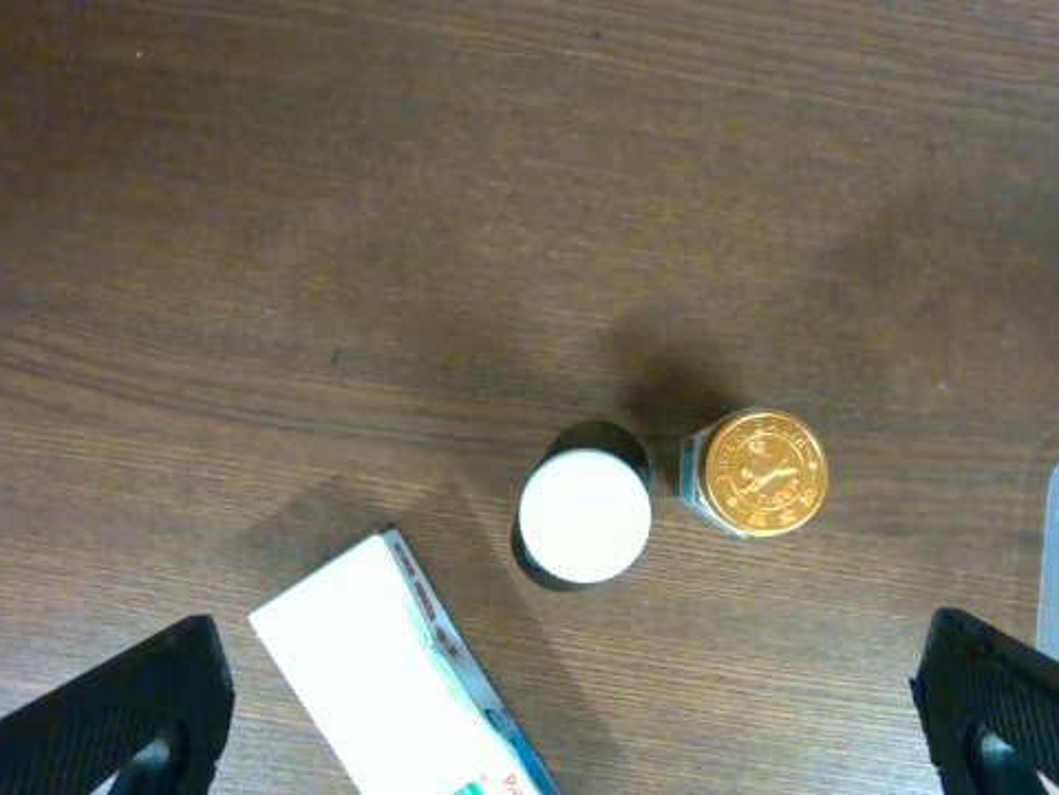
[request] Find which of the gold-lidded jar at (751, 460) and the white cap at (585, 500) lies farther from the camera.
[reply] The gold-lidded jar is deeper.
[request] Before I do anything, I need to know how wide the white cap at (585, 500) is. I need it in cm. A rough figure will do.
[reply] I'd put it at 3 cm.
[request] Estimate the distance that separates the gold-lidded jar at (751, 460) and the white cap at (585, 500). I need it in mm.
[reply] About 78 mm apart.
